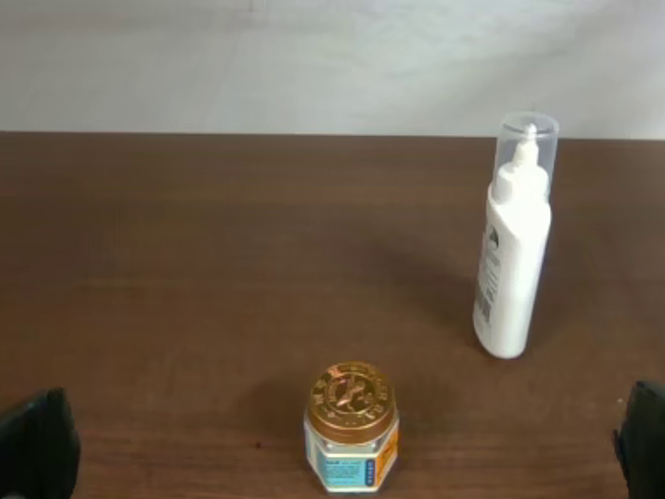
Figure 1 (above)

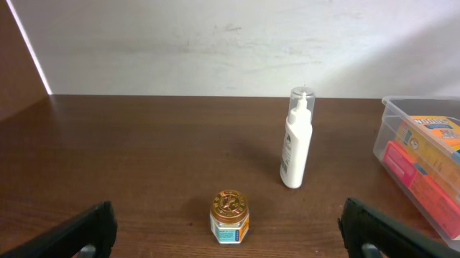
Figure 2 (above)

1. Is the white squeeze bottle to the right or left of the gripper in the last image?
right
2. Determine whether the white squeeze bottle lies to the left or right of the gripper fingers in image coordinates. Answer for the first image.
right
